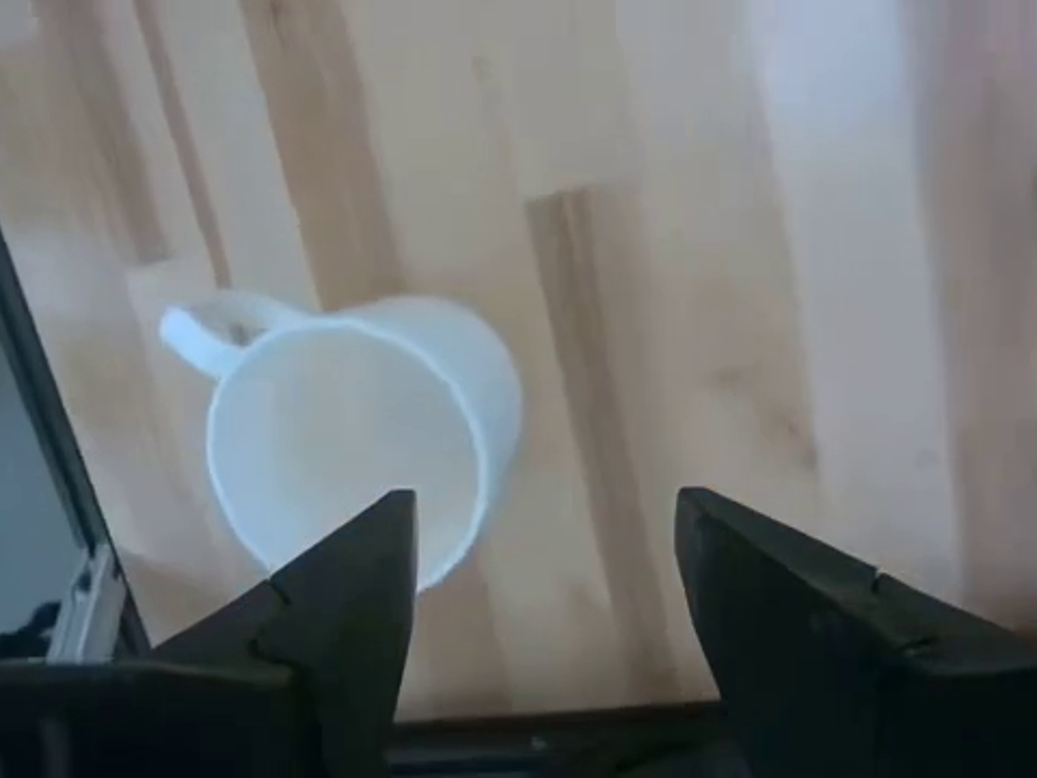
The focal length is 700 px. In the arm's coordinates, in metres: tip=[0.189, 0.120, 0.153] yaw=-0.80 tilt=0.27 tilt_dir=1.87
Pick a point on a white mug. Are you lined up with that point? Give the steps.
White mug: at (364, 407)
Going straight down, the gripper lands at: (615, 339)
Gap right in the image ~ -0.103 m
Gap up in the image ~ -0.032 m
Image right, in the arm's axes = (cos(yaw), sin(yaw)) = (cos(-0.80), sin(-0.80)) = (0.697, -0.717)
Image up, in the arm's axes = (-sin(yaw), cos(yaw)) = (0.717, 0.697)
Move = gap right * image right + gap up * image up = -0.103 * (0.697, -0.717) + (-0.032) * (0.717, 0.697) = (-0.095, 0.052) m
Goal = tip + move = (0.189, 0.120) + (-0.095, 0.052) = (0.094, 0.172) m
Distance to move = sqrt((-0.095)**2 + 0.052**2) = 0.108 m
Lined up (within 0.02 m)? 0.108 >= 0.02, so no
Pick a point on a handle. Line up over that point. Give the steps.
Handle: at (197, 323)
Going straight down, the gripper lands at: (615, 339)
Gap right in the image ~ -0.125 m
Gap up in the image ~ 0.014 m
Image right, in the arm's axes = (cos(yaw), sin(yaw)) = (cos(-0.80), sin(-0.80)) = (0.697, -0.717)
Image up, in the arm's axes = (-sin(yaw), cos(yaw)) = (0.717, 0.697)
Move = gap right * image right + gap up * image up = -0.125 * (0.697, -0.717) + 0.014 * (0.717, 0.697) = (-0.077, 0.099) m
Goal = tip + move = (0.189, 0.120) + (-0.077, 0.099) = (0.112, 0.219) m
Distance to move = sqrt((-0.077)**2 + 0.099**2) = 0.125 m
Lined up already (within 0.02 m)? 0.125 >= 0.02, so no
